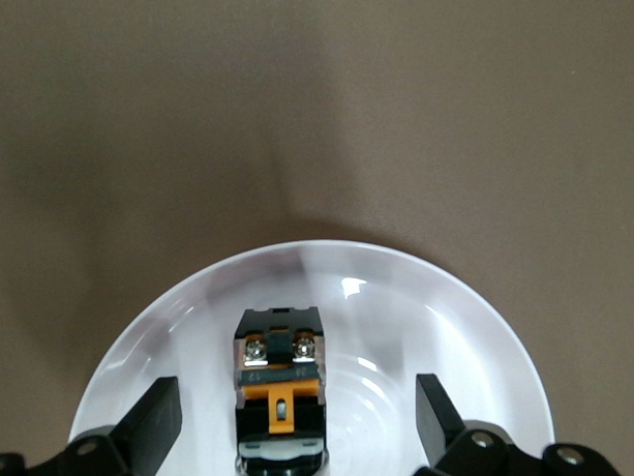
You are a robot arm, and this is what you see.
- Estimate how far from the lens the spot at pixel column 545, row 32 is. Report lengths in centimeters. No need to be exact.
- about 16cm
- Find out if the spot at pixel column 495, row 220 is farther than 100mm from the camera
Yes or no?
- yes
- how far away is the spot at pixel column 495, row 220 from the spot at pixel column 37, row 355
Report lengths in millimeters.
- about 188mm
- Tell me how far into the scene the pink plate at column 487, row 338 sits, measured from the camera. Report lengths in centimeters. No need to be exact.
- about 16cm
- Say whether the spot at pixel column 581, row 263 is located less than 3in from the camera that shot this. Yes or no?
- no
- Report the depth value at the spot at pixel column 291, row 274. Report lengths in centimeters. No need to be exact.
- about 15cm
